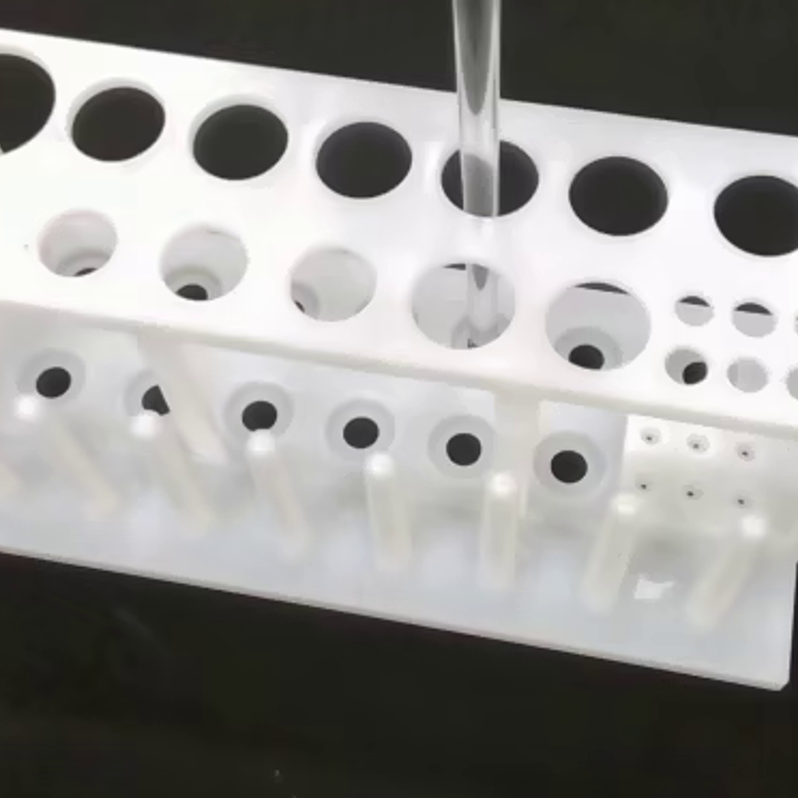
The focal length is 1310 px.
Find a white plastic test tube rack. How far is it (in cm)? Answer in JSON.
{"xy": [166, 309], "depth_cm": 27.7}
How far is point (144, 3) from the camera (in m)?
0.422
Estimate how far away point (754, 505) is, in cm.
33.2
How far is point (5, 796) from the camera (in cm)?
32.3
